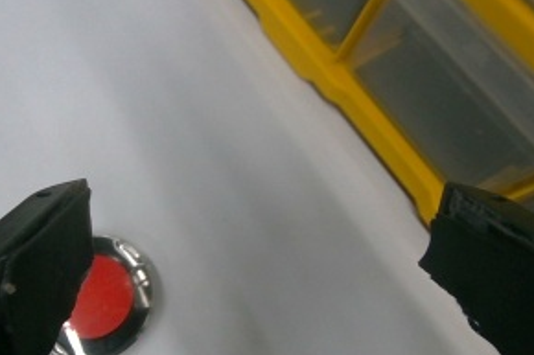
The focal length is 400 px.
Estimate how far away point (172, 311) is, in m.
0.208
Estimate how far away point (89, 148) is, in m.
0.237
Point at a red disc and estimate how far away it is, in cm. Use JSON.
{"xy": [105, 298], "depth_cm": 20.0}
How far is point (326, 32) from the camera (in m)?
0.254
